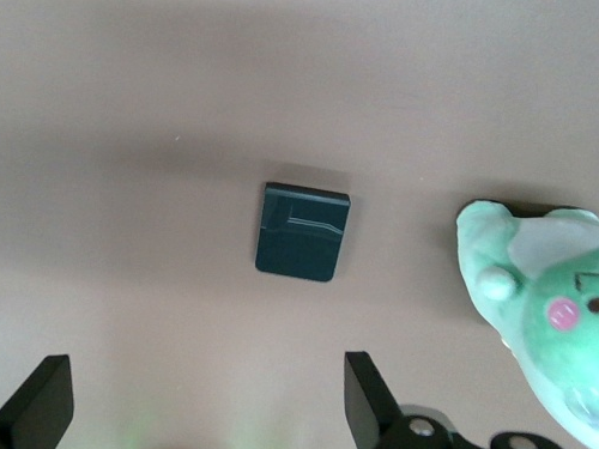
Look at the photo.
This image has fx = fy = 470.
Measured at the fingertips, my distance to the plush is 8 inches.
